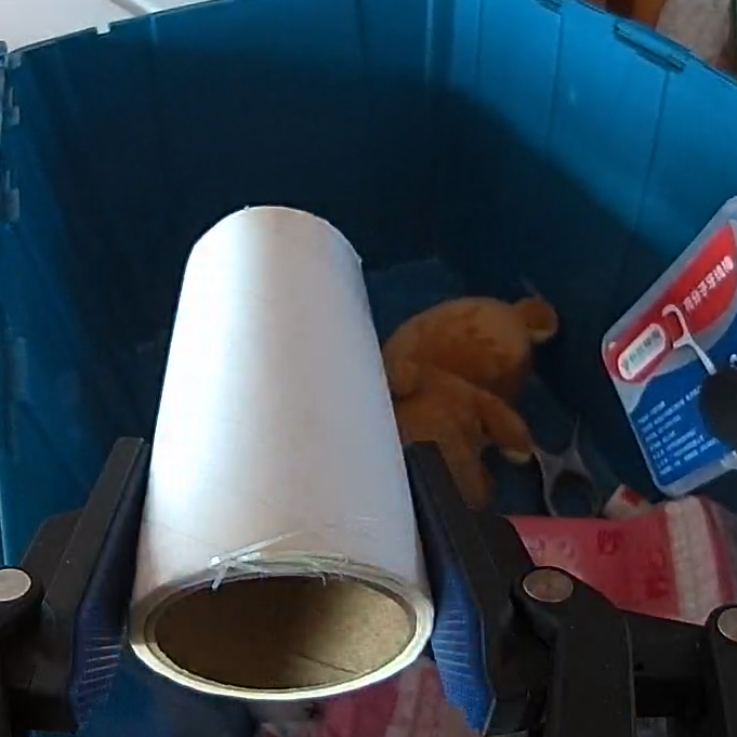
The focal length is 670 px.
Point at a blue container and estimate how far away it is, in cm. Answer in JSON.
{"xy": [494, 136], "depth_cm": 52.6}
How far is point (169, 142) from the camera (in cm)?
51.4
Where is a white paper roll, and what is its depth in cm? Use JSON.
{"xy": [277, 552], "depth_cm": 8.1}
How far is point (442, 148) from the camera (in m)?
0.592
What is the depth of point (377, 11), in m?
0.508
